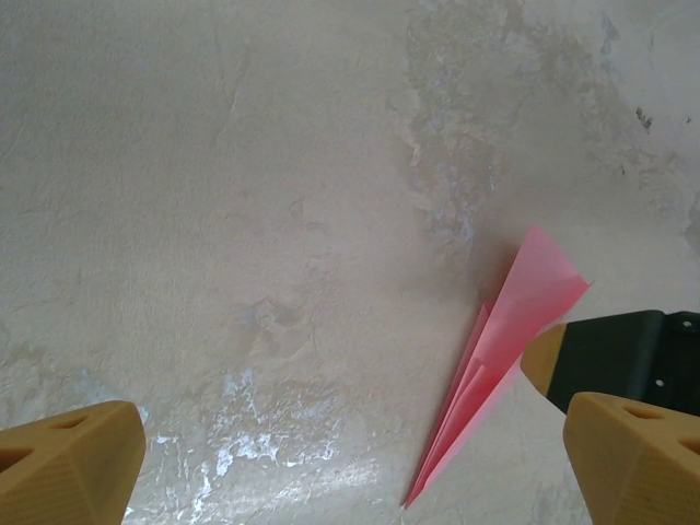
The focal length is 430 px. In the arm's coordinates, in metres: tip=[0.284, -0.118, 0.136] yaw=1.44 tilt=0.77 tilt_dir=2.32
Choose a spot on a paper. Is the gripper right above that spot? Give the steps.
Paper: pixel (543, 284)
Going straight down, the gripper lands at: (211, 358)
Offset right in the image ≈ 0.234 m
Offset up in the image ≈ 0.040 m
Image right, in the arm's axes = (cos(yaw), sin(yaw)) = (cos(1.44), sin(1.44)) = (0.130, 0.991)
Image up, in the arm's axes = (-sin(yaw), cos(yaw)) = (-0.991, 0.130)
Move = offset right × image right + offset up × image up = 0.234 × (0.130, 0.991) + 0.040 × (-0.991, 0.130) = (-0.009, 0.237) m
Goal = tip + move = (0.284, -0.118) + (-0.009, 0.237) = (0.275, 0.119) m
Distance to move = √((-0.009)² + 0.237²) = 0.237 m
Lined up (within 0.02 m)? 0.237 ≥ 0.02, so no
